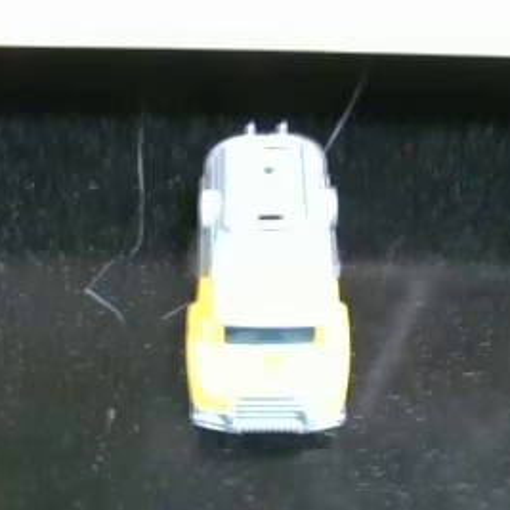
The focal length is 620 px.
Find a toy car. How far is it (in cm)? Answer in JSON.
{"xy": [266, 312], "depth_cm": 20.0}
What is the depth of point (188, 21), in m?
0.228
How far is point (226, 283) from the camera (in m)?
0.204
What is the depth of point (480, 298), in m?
0.279
